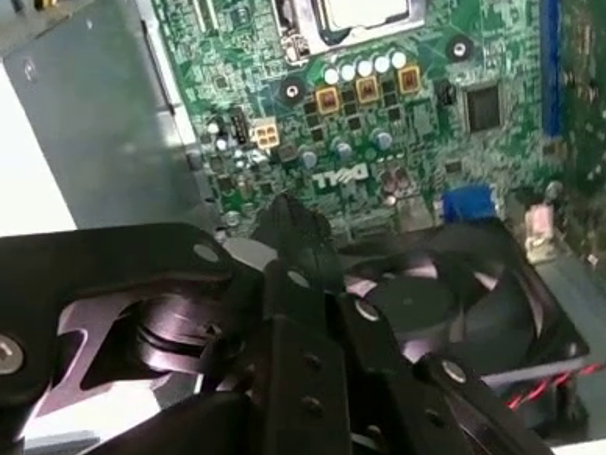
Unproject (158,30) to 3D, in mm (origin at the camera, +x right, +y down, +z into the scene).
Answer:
(-65, -88, 278)

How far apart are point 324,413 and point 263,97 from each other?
22.2 centimetres

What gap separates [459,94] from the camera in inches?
11.46

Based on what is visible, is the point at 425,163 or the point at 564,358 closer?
the point at 564,358

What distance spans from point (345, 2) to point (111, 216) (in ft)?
0.46

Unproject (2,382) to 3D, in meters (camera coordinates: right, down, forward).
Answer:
(-0.034, 0.018, 0.066)

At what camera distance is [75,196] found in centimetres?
16.2

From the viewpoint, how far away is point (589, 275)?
273 mm

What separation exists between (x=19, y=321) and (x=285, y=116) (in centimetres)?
22.6

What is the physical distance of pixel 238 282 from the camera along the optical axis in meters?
0.12

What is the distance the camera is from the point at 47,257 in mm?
90

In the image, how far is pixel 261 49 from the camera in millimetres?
276

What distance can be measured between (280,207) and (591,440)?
0.11 m

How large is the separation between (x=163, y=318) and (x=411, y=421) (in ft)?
0.15

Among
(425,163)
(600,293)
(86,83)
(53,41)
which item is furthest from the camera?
(425,163)

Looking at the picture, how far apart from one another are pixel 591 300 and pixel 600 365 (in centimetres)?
6.6

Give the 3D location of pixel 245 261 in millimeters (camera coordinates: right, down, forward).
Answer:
(-12, 7, 130)

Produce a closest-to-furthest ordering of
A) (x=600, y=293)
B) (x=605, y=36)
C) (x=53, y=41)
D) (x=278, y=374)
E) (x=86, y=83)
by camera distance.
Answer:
1. (x=278, y=374)
2. (x=53, y=41)
3. (x=86, y=83)
4. (x=605, y=36)
5. (x=600, y=293)

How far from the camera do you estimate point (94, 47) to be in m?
0.21

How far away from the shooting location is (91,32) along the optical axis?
206 mm

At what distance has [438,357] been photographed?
0.403 ft

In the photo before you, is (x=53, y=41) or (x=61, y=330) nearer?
(x=61, y=330)

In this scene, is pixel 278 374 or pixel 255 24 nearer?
pixel 278 374
